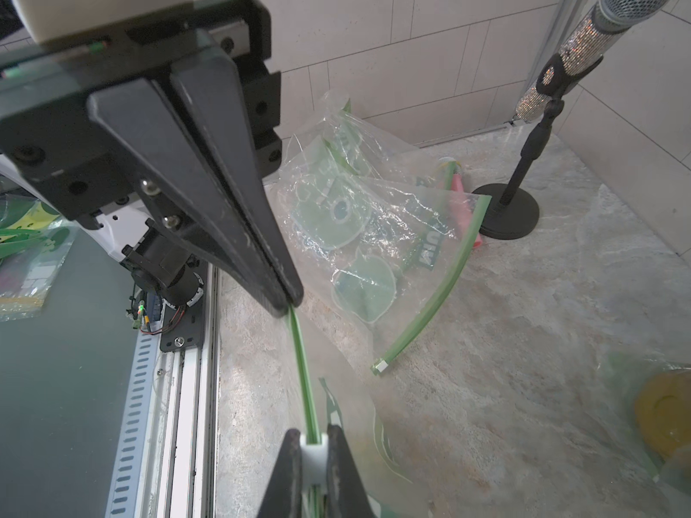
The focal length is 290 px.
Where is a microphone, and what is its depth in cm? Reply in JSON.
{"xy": [610, 18], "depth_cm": 27.0}
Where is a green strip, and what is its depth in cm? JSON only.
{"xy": [313, 436], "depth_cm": 8.5}
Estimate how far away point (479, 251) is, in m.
0.493
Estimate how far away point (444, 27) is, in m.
0.553
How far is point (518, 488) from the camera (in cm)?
32.7
